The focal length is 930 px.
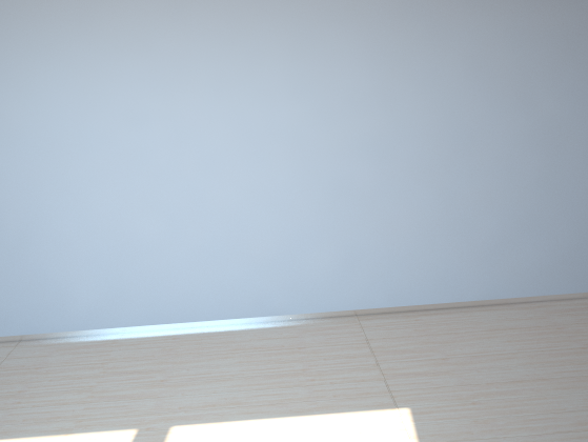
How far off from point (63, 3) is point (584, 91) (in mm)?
3543

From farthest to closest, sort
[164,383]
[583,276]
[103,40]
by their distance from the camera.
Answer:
1. [583,276]
2. [103,40]
3. [164,383]

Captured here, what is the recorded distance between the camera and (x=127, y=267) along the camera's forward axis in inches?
255

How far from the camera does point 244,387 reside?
5214 millimetres

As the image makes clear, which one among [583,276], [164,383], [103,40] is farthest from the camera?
[583,276]

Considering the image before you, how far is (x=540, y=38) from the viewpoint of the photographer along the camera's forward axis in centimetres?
638

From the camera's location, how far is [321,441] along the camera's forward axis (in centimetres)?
437

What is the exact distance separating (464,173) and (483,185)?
16 cm

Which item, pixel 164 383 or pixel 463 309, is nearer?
pixel 164 383

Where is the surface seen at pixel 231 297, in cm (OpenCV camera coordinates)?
(-44, 54, 655)

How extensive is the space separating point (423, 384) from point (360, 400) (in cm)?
40

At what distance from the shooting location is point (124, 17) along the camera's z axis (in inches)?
245

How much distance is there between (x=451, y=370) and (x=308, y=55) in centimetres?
236

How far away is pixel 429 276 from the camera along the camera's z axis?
260 inches

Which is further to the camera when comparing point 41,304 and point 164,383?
point 41,304

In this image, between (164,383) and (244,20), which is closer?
(164,383)

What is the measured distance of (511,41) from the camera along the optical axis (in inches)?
251

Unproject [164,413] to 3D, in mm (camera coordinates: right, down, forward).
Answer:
(-687, 1019, 4895)

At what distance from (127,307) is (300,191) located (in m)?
1.46

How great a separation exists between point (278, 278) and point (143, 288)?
947 millimetres

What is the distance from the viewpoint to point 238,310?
6570 millimetres

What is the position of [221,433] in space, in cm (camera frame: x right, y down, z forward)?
(-36, 105, 456)

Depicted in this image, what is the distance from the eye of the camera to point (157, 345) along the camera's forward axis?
618 centimetres
